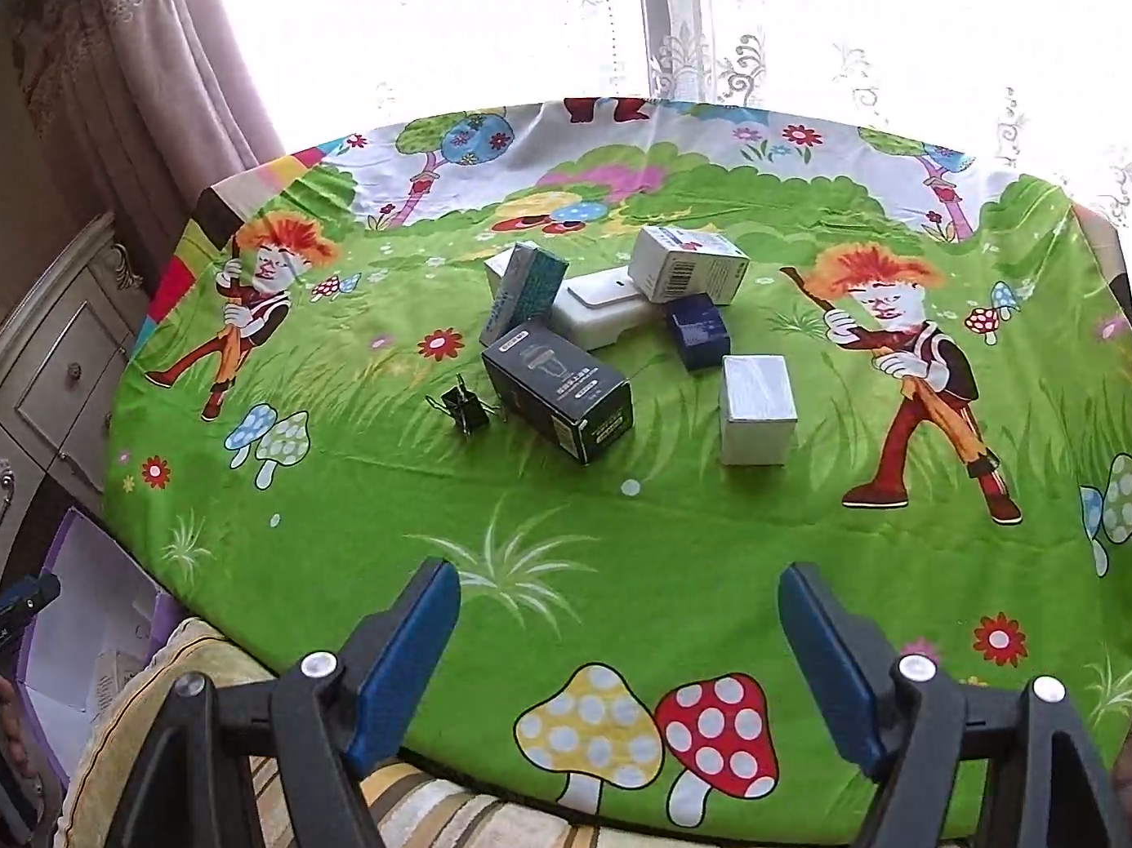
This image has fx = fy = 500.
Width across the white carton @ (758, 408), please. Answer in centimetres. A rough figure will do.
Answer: I'd put it at 4 centimetres.
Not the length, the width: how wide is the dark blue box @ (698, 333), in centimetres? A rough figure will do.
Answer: Approximately 3 centimetres.
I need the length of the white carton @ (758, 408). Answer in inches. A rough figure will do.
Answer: Somewhere around 2 inches.
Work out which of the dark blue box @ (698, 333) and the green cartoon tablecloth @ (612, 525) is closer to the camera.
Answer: Closer: the green cartoon tablecloth
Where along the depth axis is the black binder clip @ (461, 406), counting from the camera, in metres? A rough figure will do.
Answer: 0.28 metres, roughly.
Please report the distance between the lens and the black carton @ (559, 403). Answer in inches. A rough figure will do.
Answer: The black carton @ (559, 403) sits about 10 inches away.
